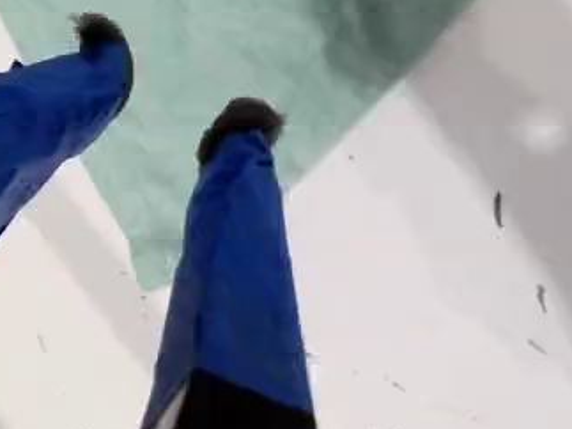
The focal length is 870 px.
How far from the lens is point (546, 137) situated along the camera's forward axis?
0.874ft

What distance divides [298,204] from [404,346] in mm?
63

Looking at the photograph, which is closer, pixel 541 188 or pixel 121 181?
pixel 541 188

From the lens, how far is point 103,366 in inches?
16.31

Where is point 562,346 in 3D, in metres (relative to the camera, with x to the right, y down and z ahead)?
(0.086, 0.041, 0.287)

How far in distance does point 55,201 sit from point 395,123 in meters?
0.18

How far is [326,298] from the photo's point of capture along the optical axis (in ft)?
1.07

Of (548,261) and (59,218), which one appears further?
(59,218)

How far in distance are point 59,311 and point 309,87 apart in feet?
0.62

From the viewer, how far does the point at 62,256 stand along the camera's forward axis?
404 mm

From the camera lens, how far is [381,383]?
0.33 metres

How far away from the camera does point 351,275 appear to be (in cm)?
31.8

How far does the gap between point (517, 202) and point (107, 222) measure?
18.4 cm

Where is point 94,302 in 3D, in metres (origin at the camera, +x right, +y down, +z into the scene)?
(-0.090, 0.041, 0.403)

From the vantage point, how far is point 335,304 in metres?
0.33

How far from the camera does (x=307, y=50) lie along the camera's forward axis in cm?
29.8

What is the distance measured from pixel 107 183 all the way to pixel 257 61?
3.99 inches

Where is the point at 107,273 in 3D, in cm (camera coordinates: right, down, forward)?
(-8.2, 2.7, 39.2)

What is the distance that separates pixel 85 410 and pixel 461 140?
0.25m

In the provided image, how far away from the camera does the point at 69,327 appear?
41.8 cm

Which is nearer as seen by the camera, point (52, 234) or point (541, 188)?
point (541, 188)
